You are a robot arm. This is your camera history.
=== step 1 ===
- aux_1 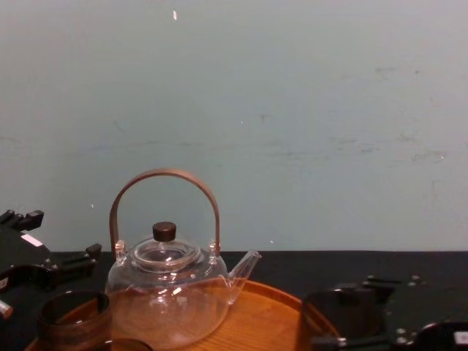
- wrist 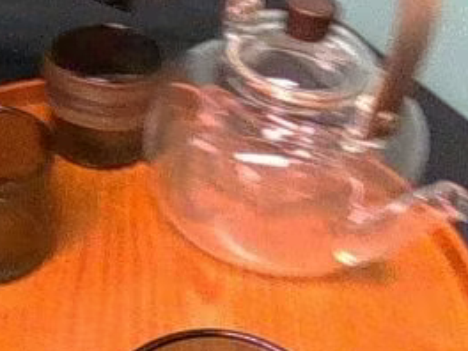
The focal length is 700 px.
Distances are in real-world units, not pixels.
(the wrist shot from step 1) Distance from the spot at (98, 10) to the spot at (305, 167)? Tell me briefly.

Just about 32.3 centimetres.

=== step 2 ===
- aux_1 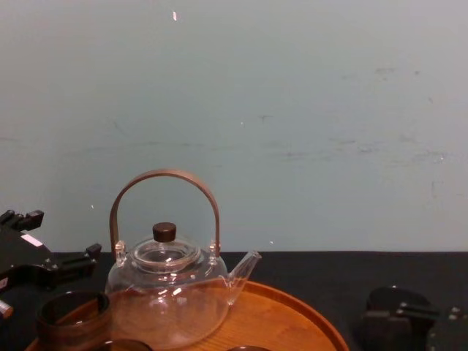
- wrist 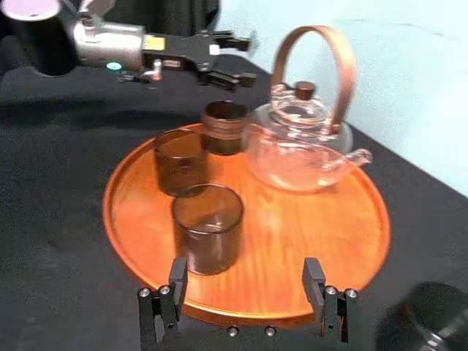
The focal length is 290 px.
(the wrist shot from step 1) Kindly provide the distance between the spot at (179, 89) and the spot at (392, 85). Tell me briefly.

That's roughly 11.1 centimetres.

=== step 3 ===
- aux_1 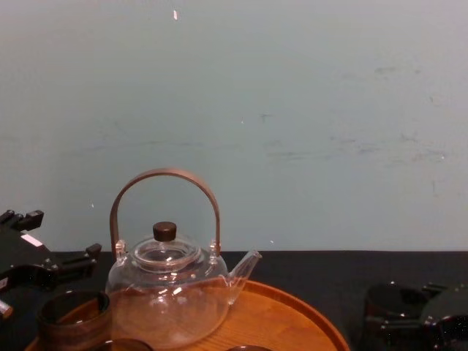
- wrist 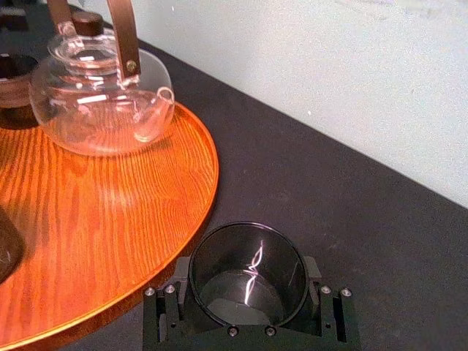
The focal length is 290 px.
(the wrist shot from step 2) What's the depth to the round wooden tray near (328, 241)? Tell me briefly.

Depth: 30.9 centimetres.

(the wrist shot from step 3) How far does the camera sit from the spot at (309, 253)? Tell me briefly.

Its depth is about 23.9 centimetres.

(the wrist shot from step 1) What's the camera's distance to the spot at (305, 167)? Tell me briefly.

Roughly 31.5 centimetres from the viewpoint.

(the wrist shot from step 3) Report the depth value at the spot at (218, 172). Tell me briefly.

It's about 30.3 centimetres away.

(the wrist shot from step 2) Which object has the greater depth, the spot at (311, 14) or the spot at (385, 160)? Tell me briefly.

The spot at (311, 14), I'd say.

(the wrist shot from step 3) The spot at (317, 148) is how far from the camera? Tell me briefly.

About 35.0 centimetres from the camera.

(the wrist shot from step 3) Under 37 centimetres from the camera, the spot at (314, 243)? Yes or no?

yes

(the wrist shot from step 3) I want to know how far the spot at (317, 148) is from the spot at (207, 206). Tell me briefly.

I'd say 17.4 centimetres.

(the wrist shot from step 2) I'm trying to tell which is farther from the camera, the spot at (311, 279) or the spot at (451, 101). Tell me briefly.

The farther one is the spot at (451, 101).

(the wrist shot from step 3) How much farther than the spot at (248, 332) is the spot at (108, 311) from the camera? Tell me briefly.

That's about 5.8 centimetres.

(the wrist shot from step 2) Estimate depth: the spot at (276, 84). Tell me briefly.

About 39.3 centimetres from the camera.

